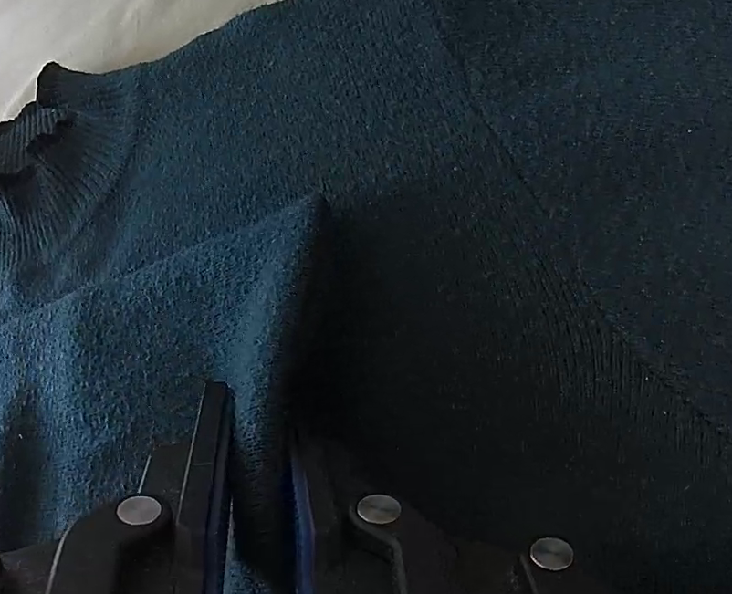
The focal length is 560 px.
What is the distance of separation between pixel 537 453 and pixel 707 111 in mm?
84

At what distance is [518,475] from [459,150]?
2.92 inches

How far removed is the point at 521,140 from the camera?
12.4 centimetres

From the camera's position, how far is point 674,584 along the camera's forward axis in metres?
0.086

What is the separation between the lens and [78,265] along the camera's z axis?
18.1 cm

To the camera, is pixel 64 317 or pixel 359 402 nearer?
pixel 359 402

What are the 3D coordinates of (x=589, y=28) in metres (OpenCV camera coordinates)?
(0.060, -0.065, 0.124)

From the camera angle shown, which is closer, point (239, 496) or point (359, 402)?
point (239, 496)

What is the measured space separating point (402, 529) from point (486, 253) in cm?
6.4

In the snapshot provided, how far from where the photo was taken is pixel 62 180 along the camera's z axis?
0.197 meters

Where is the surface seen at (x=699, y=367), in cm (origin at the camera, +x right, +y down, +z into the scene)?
(6.4, 1.4, 9.2)

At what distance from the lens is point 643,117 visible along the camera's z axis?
0.115m

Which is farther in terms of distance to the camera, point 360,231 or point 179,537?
point 360,231

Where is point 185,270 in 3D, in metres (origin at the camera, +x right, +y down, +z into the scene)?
(-0.050, -0.007, 0.151)

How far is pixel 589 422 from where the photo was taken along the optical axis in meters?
0.109

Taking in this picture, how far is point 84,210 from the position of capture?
0.188m

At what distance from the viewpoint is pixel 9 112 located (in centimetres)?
25.7

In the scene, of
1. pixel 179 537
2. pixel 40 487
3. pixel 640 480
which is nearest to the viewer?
pixel 179 537

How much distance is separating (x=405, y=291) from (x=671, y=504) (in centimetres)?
7.5

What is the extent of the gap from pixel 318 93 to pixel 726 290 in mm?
118

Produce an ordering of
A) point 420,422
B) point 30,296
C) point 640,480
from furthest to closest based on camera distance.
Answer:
point 30,296
point 420,422
point 640,480

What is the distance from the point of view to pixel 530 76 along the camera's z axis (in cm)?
12.7

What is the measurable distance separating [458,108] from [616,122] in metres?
0.039
